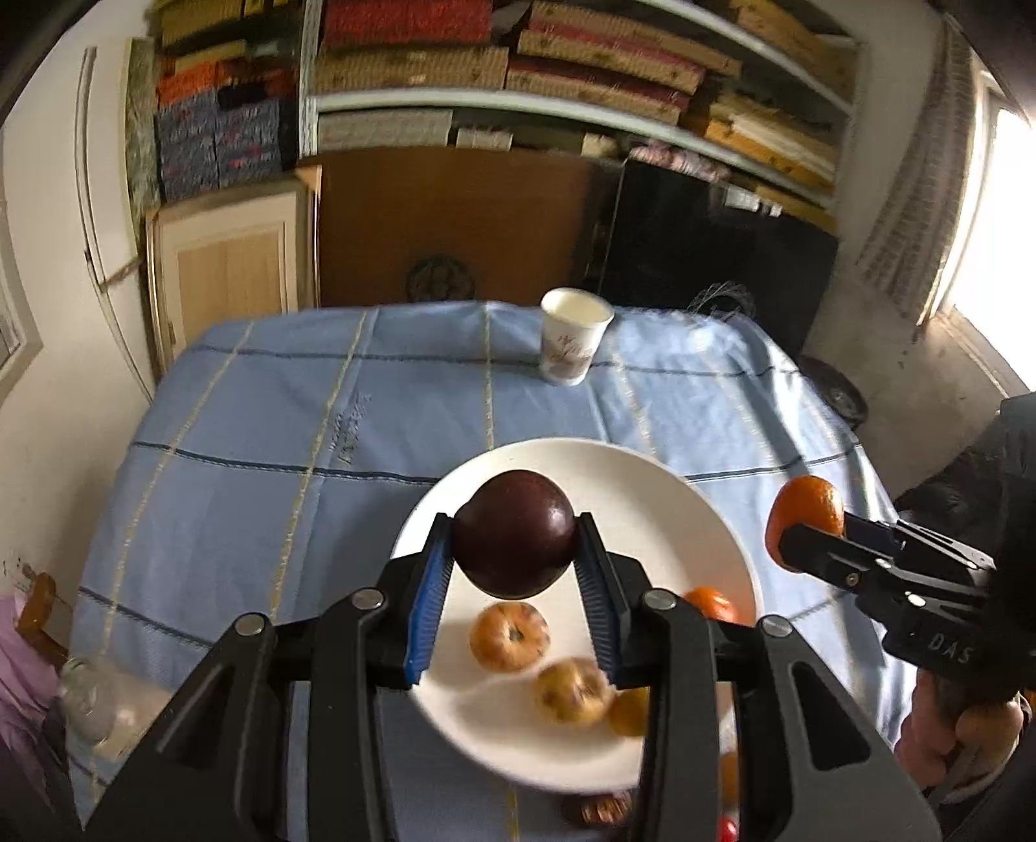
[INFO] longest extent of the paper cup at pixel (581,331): 0.105 m
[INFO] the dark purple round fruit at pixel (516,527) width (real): 0.038 m
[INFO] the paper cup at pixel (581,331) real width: 0.061 m
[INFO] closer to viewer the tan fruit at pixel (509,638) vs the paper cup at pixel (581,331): The tan fruit
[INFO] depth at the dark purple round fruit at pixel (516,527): 0.106 m
